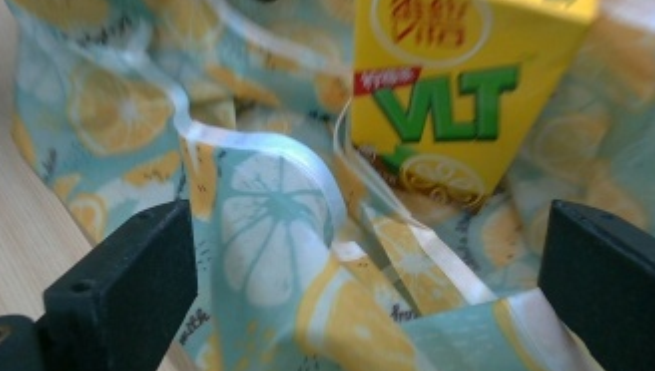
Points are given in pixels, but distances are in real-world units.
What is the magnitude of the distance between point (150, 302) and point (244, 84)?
0.154 metres

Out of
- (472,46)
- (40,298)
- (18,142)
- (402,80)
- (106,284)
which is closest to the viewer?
(106,284)

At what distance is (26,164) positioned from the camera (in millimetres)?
217

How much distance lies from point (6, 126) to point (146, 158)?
0.323ft

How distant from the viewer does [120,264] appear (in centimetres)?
6.9

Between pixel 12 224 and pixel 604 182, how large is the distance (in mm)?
257

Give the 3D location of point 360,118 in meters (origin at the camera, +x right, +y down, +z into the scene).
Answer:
(0.013, -0.027, 0.174)

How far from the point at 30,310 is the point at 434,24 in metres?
0.190

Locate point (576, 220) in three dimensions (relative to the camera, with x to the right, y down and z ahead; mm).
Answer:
(49, 7, 84)

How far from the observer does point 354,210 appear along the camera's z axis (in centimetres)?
18.9

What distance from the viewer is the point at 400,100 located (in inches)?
6.23

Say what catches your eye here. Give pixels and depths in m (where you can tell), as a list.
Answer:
- cloth (308, 284)
- carton (458, 64): 0.136 m

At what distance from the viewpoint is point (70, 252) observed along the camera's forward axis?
0.634ft

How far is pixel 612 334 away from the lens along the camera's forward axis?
0.075 m

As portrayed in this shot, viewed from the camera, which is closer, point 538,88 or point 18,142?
point 538,88

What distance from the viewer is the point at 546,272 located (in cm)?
9.4

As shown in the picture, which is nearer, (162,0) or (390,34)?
(390,34)

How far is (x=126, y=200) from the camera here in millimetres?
191
